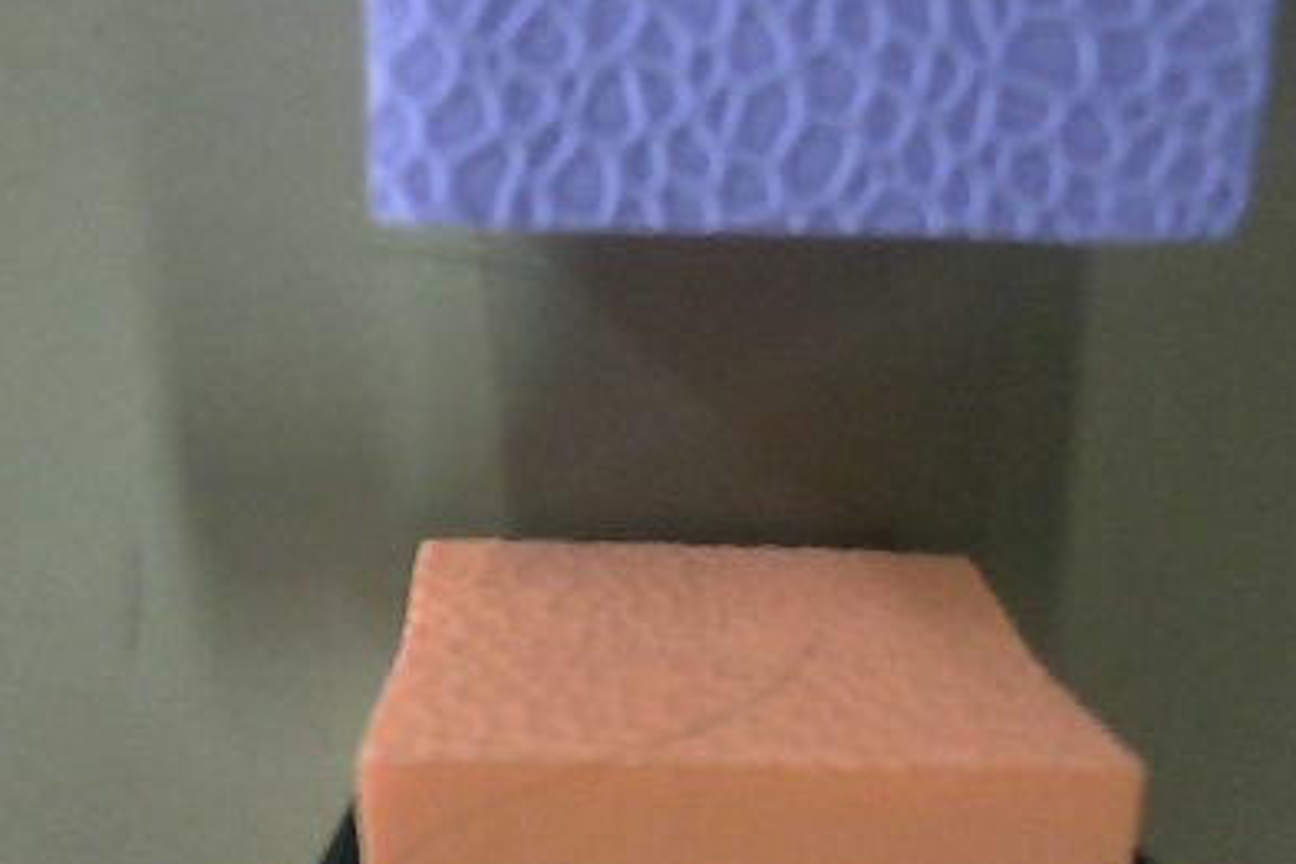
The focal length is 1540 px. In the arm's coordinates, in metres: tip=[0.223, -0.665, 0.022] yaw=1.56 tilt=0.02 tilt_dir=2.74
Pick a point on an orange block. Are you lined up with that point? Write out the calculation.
Orange block: pixel (746, 835)
Going straight down, the gripper lands at: (711, 807)
Offset right in the picture ≈ 0.000 m
Offset up in the picture ≈ 0.016 m
Picture right, in the arm's axes = (cos(yaw), sin(yaw)) = (cos(1.56), sin(1.56)) = (0.011, 1.000)
Picture up, in the arm's axes = (-sin(yaw), cos(yaw)) = (-1.000, 0.011)
Move = offset right × picture right + offset up × picture up = 0.000 × (0.011, 1.000) + 0.016 × (-1.000, 0.011) = (-0.016, 0.000) m
New position = tip + move = (0.223, -0.665) + (-0.016, 0.000) = (0.207, -0.665) m
Length of the move = √((-0.016)² + 0.000²) = 0.016 m
Lined up (within 0.02 m)? 0.016 < 0.02, so yes
